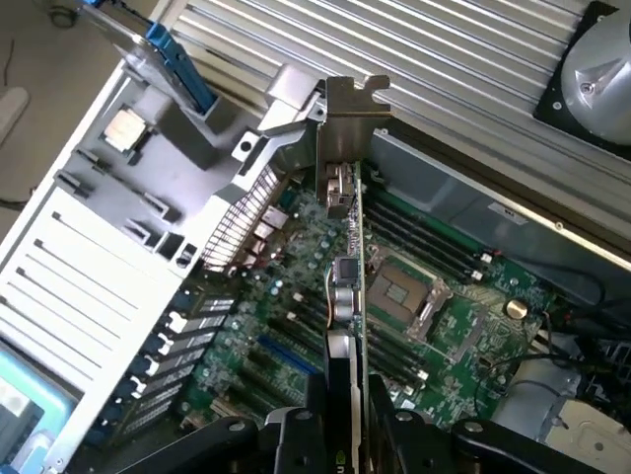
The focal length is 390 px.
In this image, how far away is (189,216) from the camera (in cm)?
45.9

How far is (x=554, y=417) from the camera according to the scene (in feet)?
1.024

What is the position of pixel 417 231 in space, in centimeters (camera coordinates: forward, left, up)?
(41.7, -11.1, 1.1)

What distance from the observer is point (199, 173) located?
0.467 metres

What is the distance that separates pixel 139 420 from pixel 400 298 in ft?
0.900

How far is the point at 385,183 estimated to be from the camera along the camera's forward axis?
412 millimetres

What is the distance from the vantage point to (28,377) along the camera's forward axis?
1.373ft

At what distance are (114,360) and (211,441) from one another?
22.7 cm

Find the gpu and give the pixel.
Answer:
[347, 286]

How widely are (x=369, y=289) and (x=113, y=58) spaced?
62.64 inches

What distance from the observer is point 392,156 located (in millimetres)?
315

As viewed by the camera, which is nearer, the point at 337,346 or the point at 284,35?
the point at 337,346

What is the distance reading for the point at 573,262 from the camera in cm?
31.0

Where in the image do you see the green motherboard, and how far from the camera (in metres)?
[454, 331], 0.400 metres

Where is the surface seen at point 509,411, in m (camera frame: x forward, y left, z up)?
(0.393, -0.199, -0.173)

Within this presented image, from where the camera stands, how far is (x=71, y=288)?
468 mm

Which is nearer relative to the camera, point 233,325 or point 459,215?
point 459,215

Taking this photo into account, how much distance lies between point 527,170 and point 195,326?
395 millimetres

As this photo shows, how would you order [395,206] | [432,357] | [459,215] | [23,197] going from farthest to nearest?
[23,197] > [395,206] > [432,357] > [459,215]
